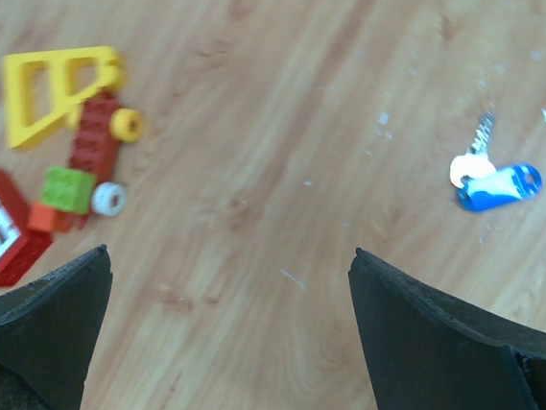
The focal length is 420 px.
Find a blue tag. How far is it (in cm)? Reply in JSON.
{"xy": [512, 184], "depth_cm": 25.8}
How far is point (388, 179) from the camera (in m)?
0.290
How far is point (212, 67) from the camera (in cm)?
34.6
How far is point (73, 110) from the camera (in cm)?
35.5
